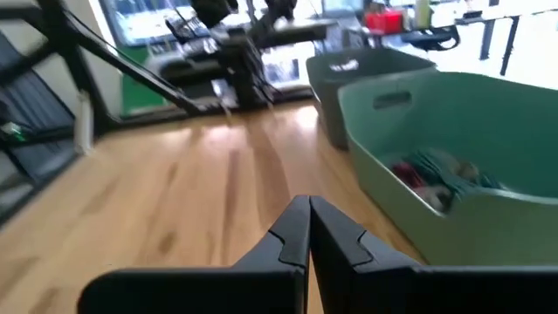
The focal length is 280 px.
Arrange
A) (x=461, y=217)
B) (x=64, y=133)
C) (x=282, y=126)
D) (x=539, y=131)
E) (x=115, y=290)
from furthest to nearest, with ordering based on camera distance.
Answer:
(x=64, y=133) → (x=282, y=126) → (x=539, y=131) → (x=461, y=217) → (x=115, y=290)

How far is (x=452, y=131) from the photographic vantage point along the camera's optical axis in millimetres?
394

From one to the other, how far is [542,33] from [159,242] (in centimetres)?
420.2

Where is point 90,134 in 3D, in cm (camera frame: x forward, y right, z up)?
(65.2, -43.1, 5.1)

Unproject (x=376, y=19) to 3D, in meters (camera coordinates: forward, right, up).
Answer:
(2.219, 0.773, 1.086)

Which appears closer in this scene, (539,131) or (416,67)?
(539,131)

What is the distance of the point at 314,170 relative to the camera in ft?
1.415

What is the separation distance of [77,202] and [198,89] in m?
0.736

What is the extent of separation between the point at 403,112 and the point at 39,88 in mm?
3519

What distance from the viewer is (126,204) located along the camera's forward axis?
417mm

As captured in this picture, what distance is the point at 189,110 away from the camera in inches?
28.22

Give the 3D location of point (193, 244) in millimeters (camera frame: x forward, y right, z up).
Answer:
(326, -98, -101)

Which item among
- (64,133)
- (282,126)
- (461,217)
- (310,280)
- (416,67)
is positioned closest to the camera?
(461,217)

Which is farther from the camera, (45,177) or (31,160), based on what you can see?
(31,160)

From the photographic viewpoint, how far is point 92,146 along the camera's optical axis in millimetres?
646

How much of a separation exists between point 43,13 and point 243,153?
507 millimetres

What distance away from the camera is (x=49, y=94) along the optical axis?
2900mm

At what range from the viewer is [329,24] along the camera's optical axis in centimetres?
109.0

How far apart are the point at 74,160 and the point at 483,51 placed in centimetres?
402.1

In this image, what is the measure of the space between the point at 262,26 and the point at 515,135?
604 mm

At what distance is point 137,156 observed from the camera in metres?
0.564

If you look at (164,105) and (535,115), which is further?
(164,105)

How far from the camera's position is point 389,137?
41.1 cm
